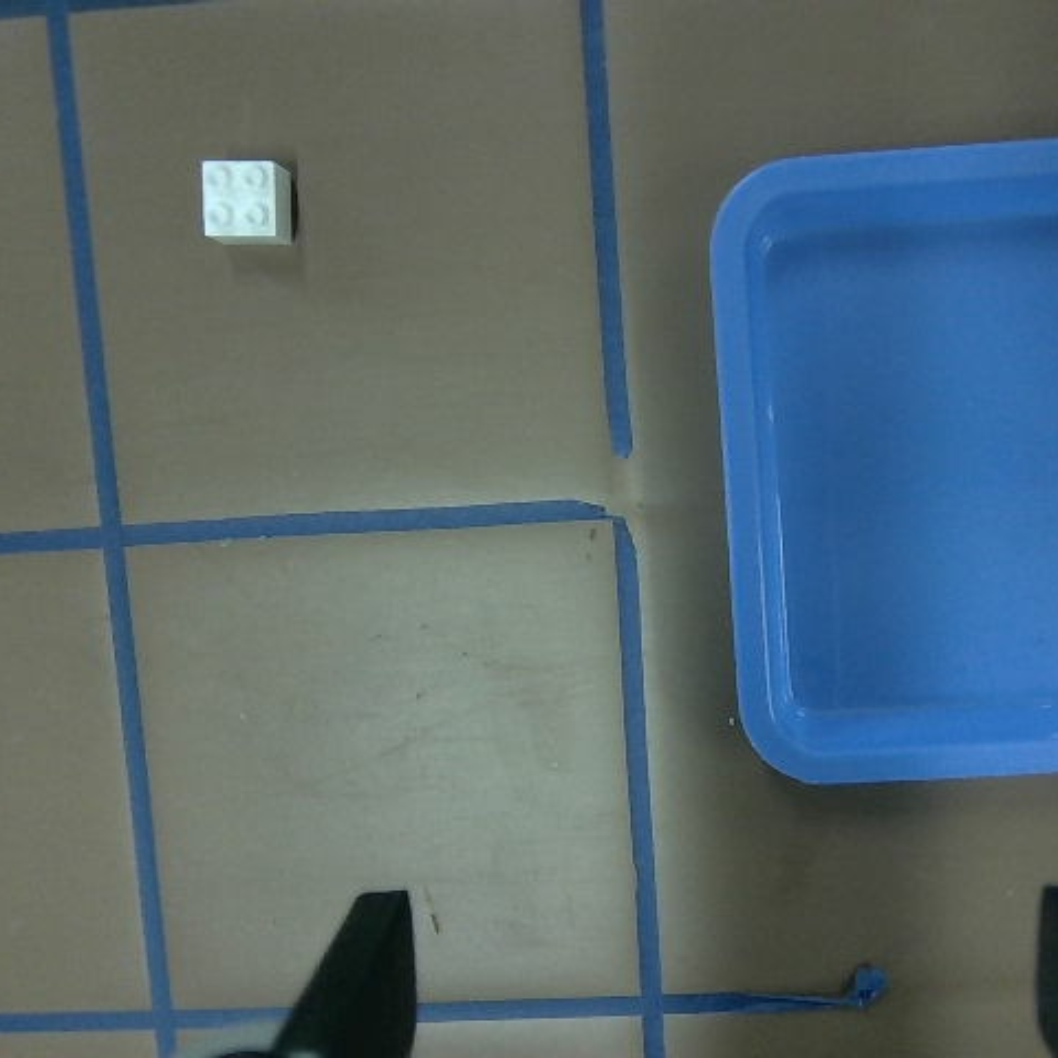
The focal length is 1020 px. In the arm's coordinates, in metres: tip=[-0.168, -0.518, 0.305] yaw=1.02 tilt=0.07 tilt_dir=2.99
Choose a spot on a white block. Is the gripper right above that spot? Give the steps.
White block: pixel (245, 192)
Spot straight below the gripper: (702, 624)
Offset right in the picture ≈ -0.191 m
Offset up in the picture ≈ 0.193 m
Picture right, in the arm's axes = (cos(yaw), sin(yaw)) = (cos(1.02), sin(1.02)) = (0.523, 0.852)
Picture up, in the arm's axes = (-sin(yaw), cos(yaw)) = (-0.852, 0.523)
Move = offset right × picture right + offset up × picture up = -0.191 × (0.523, 0.852) + 0.193 × (-0.852, 0.523) = (-0.264, -0.062) m
Goal = tip + move = (-0.168, -0.518) + (-0.264, -0.062) = (-0.432, -0.580) m
Length of the move = √((-0.264)² + (-0.062)²) = 0.271 m
Lined up (within 0.02 m)? 0.271 ≥ 0.02, so no
